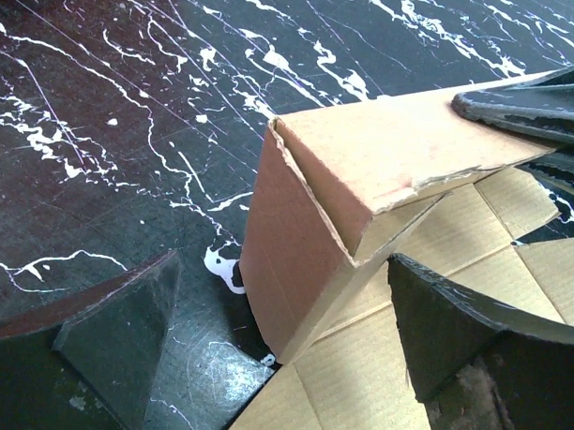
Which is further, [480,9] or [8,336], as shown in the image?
[480,9]

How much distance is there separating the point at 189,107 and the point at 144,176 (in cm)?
5.6

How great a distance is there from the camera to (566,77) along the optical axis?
128mm

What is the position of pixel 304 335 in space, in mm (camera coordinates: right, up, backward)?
(6, -44, -133)

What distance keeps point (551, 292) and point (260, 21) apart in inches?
10.82

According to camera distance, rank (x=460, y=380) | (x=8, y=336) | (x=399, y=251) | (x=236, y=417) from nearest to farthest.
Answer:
(x=8, y=336) → (x=460, y=380) → (x=236, y=417) → (x=399, y=251)

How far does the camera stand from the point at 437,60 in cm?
31.8

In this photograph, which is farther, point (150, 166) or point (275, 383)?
point (150, 166)

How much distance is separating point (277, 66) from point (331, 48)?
0.055 metres

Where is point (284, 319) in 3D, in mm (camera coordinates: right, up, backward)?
(-1, -39, -137)

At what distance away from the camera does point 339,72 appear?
273mm

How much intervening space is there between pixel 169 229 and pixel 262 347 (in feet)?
0.238

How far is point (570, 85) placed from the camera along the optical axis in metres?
0.120

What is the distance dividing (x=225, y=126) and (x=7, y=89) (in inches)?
4.51

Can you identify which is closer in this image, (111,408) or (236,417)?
(111,408)

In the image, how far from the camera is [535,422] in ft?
0.211

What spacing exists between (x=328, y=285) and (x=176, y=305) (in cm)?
9.0

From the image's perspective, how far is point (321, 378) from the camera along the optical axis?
0.167 metres

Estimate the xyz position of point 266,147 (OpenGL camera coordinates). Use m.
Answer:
(-0.006, 0.021, -0.115)

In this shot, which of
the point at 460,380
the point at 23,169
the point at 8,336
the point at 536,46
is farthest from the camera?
the point at 536,46

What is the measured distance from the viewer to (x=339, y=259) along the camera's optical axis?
94 millimetres

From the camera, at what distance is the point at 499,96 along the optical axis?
0.406 ft

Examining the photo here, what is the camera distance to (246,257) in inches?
6.27
